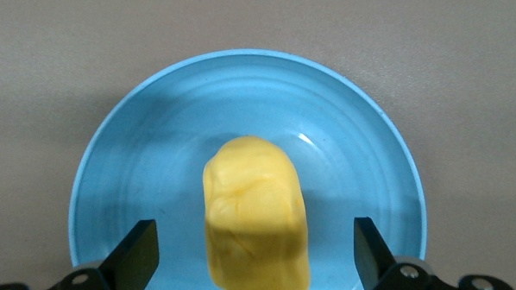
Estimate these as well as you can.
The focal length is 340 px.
1. From the jaws, how far left or right is the plate at (x=147, y=155) (inches)?
2.6 in to the left.
2. how far do I still have to push forward to be even with the plate at (x=147, y=155)
(Unit: inches)
1.5 in.
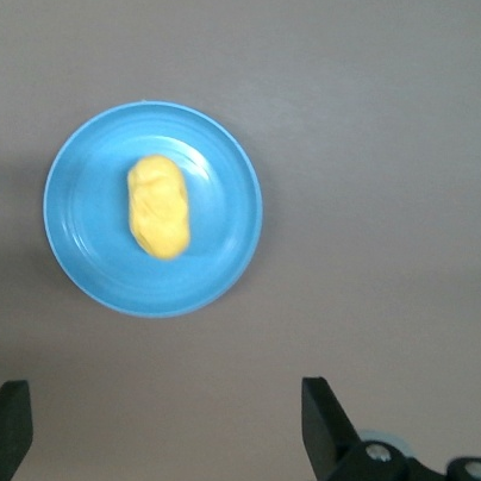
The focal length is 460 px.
3. From the jaws, how far left or right is the plate at (x=94, y=247) (inches)?
3.3 in to the left.
4. how far do I still have to push forward to be even with the plate at (x=94, y=247)
(Unit: inches)
10.9 in.
